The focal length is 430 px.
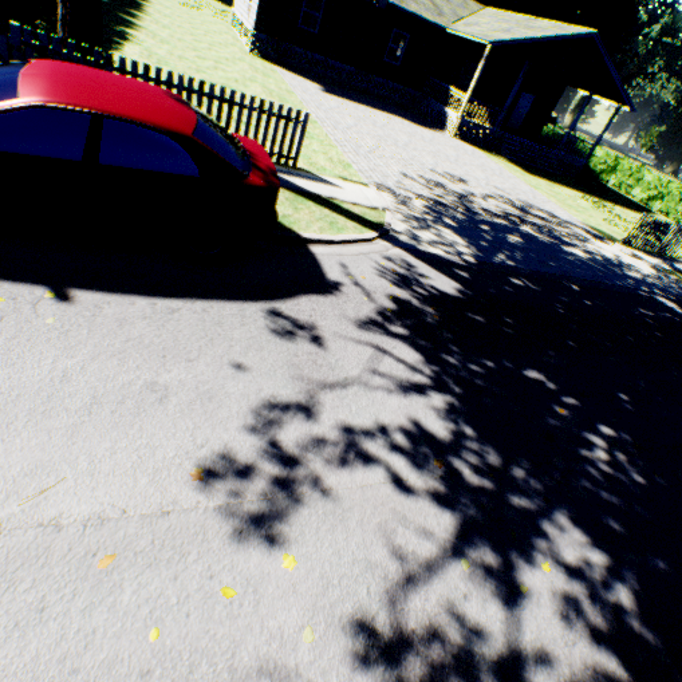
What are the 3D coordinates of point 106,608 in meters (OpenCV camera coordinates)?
(-1.37, 1.57, 2.72)

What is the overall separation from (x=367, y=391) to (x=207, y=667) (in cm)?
276

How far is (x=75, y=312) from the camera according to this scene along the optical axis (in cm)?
444

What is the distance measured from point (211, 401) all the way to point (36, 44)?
295 inches

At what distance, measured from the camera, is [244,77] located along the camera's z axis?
649 inches

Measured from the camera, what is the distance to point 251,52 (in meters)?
21.5

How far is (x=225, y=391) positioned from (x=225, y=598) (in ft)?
5.87

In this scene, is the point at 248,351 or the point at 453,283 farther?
the point at 453,283

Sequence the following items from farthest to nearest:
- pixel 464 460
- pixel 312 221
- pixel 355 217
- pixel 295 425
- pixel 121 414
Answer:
pixel 355 217, pixel 312 221, pixel 464 460, pixel 295 425, pixel 121 414

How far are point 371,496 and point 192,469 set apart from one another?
1510 mm

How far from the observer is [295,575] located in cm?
316

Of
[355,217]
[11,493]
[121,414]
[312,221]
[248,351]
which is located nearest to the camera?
[11,493]

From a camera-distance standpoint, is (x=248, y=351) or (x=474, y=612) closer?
(x=474, y=612)

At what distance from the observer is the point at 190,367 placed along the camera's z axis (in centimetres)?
433

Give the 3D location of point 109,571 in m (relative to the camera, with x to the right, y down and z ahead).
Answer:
(-1.44, 1.43, 2.87)

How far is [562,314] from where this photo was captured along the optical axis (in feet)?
26.9

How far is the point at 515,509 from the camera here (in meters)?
4.16

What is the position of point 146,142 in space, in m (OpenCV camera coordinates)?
(-2.15, -2.21, 4.79)

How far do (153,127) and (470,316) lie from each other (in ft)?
16.8

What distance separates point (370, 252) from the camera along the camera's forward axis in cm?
762

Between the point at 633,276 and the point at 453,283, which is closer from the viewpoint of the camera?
the point at 453,283

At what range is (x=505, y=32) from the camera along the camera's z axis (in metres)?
20.1

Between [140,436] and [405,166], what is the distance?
40.8 feet
